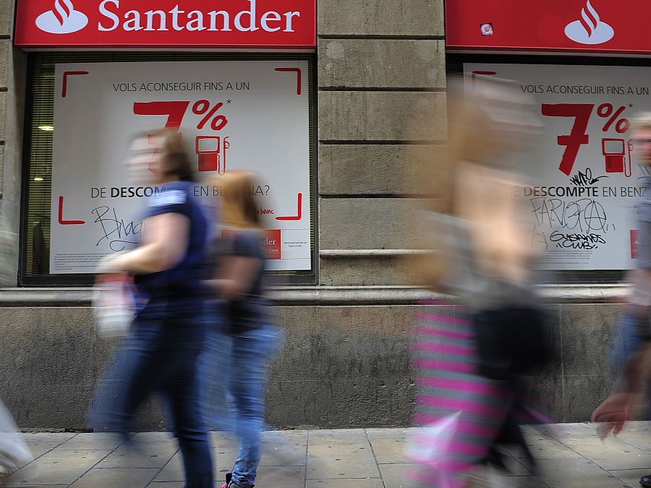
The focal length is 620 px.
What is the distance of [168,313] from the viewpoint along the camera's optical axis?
2.72 m

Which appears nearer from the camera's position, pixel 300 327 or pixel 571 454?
pixel 571 454

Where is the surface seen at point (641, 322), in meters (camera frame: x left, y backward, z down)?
(-1.85, -3.66, 0.46)

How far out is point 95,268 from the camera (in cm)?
588

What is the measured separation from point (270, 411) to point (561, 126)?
4.00m

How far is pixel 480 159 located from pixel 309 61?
4.09 metres

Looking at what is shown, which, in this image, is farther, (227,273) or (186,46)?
(186,46)

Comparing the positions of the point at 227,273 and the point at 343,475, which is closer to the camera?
the point at 227,273

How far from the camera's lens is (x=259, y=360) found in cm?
366

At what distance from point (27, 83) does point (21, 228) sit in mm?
1428

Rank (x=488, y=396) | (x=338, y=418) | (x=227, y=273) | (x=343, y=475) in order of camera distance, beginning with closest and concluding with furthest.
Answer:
1. (x=488, y=396)
2. (x=227, y=273)
3. (x=343, y=475)
4. (x=338, y=418)

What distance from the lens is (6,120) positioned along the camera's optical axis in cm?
570

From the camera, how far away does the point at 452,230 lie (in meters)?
2.31

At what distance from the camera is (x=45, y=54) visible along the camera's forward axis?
6033 mm

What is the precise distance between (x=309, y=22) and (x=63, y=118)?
102 inches

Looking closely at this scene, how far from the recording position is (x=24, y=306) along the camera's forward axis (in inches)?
216

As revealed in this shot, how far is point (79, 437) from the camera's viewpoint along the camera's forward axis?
5261 millimetres

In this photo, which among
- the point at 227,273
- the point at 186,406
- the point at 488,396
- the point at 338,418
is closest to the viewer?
the point at 488,396

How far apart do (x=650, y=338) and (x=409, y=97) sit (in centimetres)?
313

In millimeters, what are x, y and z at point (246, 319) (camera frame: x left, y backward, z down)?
(466, -3635, 443)

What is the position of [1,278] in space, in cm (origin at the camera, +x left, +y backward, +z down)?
(190, -359, 20)

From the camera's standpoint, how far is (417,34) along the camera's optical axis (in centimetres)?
589

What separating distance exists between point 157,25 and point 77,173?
1621 millimetres
